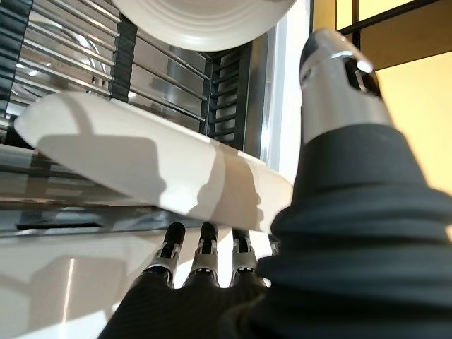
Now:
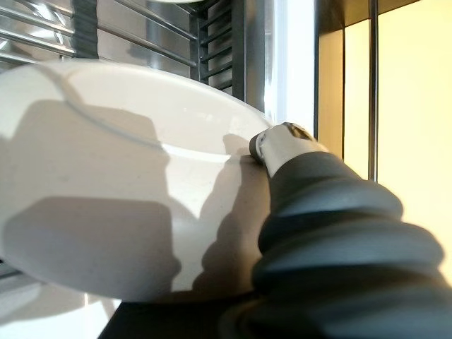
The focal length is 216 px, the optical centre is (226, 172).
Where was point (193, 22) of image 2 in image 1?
[208, 66]
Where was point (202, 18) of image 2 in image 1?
[216, 63]
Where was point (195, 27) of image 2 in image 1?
[209, 70]
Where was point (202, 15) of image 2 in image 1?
[216, 61]
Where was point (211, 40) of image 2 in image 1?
[221, 81]
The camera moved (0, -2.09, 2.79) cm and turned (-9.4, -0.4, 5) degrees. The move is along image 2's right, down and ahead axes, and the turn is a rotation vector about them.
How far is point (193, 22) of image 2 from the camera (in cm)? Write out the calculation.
Same point in image 1: (208, 66)
Lens distortion: small
Without the rotation = (208, 66) rotated by (9.4, 0.4, -5) degrees = (196, 20)
Disparity in x = 196 - 193 = 3 px, too small to triangulate
Depth ≈ 25.5 cm
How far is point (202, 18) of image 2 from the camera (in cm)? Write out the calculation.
Same point in image 1: (216, 63)
Lens distortion: small
Without the rotation = (216, 63) rotated by (9.4, 0.4, -5) degrees = (204, 16)
Disparity in x = 204 - 202 = 2 px, too small to triangulate
Depth ≈ 25.3 cm
